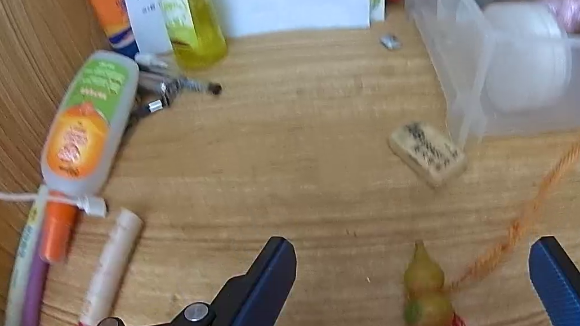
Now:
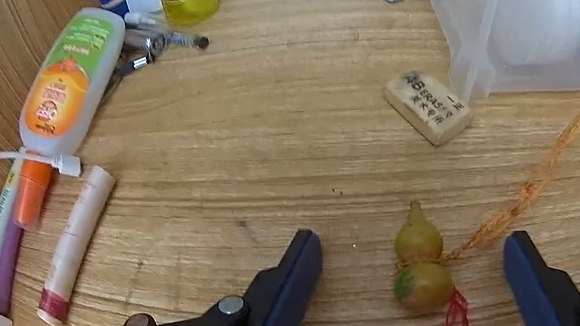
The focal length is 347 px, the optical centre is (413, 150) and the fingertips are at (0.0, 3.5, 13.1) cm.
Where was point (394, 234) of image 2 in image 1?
[403, 269]
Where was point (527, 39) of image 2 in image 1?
[517, 87]
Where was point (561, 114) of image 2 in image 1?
[548, 154]
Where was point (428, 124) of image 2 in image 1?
[429, 170]
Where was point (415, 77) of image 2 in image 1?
[415, 126]
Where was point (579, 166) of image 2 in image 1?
[564, 202]
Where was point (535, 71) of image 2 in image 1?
[524, 115]
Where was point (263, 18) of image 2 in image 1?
[271, 64]
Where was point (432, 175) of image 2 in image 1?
[433, 215]
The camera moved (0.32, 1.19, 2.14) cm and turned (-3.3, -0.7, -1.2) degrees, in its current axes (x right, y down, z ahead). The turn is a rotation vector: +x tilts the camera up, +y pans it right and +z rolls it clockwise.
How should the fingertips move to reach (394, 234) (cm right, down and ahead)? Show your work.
Match in image 1: (403, 269)
Lens distortion: too large to triangulate
Depth ≈ 13.1 cm
Right of the camera = (x - centre x) * depth / focal length = (394 - 413) * 13.1 / 347 = -0.7 cm
Down from the camera = (y - centre y) * depth / focal length = (234 - 150) * 13.1 / 347 = 3.2 cm
From the fingertips = (right, down, depth) - fingertips = (-0.7, 3.2, 13.1) - (0.0, 3.5, 13.1) = (-0.7, -0.3, 0.0) cm
Between the fingers? yes
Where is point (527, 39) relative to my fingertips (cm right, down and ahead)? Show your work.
Match in image 1: (517, 87)
Lens distortion: too large to triangulate
Depth ≈ 14.5 cm
Right of the camera ≈ 5.2 cm
Down from the camera ≈ -5.0 cm
From the fingertips = (right, down, depth) - fingertips = (5.2, -5.0, 14.5) - (0.0, 3.5, 13.1) = (5.2, -8.5, 1.4) cm
Between the fingers? no
